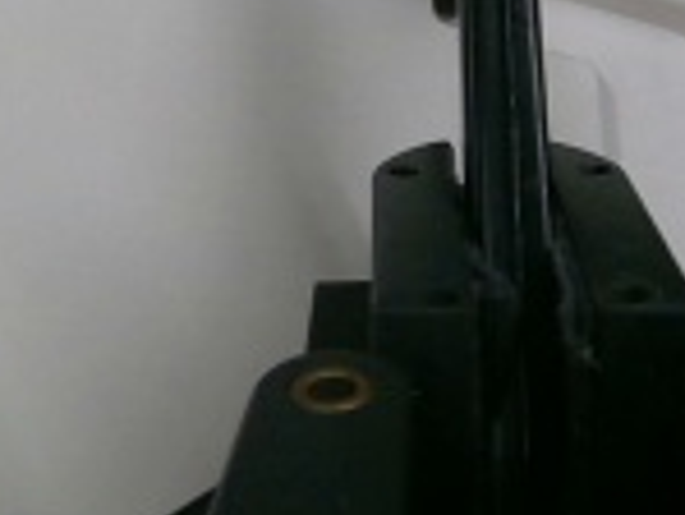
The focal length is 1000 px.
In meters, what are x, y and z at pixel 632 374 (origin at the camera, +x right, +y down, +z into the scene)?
(0.022, 0.009, 0.075)

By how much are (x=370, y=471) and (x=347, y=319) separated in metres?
0.03

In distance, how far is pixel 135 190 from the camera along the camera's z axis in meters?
0.18

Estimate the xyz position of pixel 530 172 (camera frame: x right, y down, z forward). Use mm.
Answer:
(18, -8, 91)

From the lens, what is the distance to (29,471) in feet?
0.55

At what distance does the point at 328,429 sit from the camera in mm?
68

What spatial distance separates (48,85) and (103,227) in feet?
0.09

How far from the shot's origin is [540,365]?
87mm

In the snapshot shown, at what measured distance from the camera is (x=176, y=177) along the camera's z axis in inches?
7.43

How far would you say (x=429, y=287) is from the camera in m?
0.08

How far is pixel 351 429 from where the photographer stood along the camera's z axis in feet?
0.22

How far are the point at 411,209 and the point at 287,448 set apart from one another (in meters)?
0.03

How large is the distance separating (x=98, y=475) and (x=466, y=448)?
0.352 feet

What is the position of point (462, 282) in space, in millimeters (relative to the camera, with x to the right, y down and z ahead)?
(10, 2, 81)

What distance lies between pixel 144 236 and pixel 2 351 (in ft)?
0.10

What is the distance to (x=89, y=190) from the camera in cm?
18.3

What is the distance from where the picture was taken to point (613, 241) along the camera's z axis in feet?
0.28
